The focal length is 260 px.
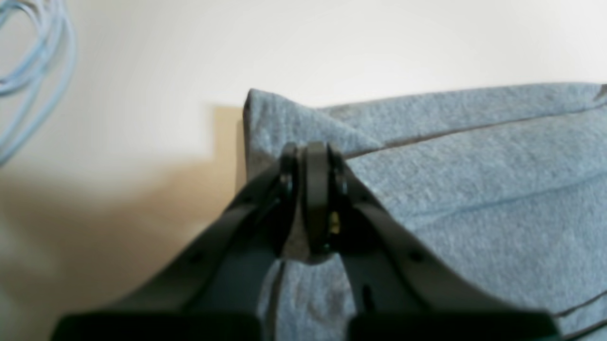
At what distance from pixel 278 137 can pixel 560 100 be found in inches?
9.33

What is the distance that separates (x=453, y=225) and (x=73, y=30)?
324 mm

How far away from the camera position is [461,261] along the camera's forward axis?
180 millimetres

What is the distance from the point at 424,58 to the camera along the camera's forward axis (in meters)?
0.201

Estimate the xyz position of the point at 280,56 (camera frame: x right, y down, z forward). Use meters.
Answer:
(-0.022, -0.090, 0.197)

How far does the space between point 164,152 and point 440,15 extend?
239 millimetres

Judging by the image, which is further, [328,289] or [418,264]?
[328,289]

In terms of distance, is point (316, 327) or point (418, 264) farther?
point (316, 327)

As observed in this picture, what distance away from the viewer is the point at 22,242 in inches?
6.93

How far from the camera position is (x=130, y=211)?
181mm

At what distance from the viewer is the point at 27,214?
179mm

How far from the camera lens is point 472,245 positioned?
183mm

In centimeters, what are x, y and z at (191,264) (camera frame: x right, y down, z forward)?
(-2.8, 2.2, 6.1)

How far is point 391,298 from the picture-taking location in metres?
0.064

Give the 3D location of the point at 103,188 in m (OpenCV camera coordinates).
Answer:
(-0.146, 0.011, 0.182)

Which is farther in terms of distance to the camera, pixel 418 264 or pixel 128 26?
pixel 128 26

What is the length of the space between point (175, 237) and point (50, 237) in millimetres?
88

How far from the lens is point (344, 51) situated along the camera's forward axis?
0.199 m

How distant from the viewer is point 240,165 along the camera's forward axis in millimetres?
186

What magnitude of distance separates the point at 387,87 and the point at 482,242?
0.439 feet
